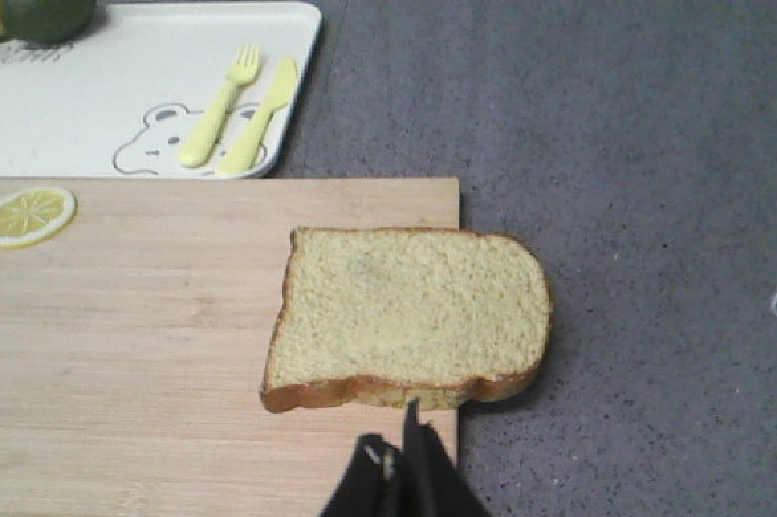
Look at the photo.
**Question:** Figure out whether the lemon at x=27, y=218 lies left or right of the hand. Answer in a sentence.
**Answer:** From the hand's current position, the lemon at x=27, y=218 is to the left.

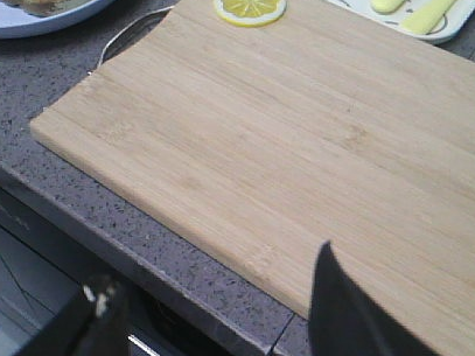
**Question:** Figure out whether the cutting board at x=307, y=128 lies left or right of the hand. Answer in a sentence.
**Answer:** From the hand's current position, the cutting board at x=307, y=128 is to the right.

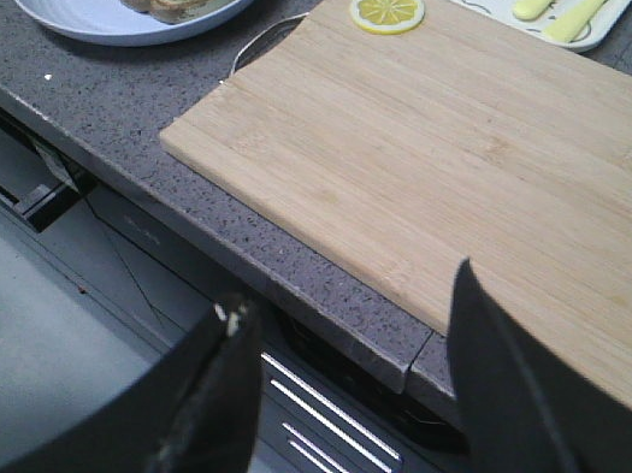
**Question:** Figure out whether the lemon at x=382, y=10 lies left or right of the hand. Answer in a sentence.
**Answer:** From the hand's current position, the lemon at x=382, y=10 is to the right.

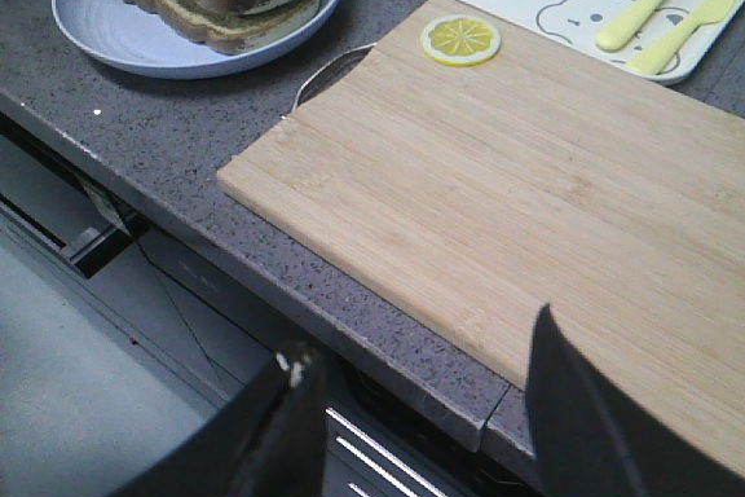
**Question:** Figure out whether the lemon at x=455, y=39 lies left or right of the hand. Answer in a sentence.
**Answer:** From the hand's current position, the lemon at x=455, y=39 is to the right.

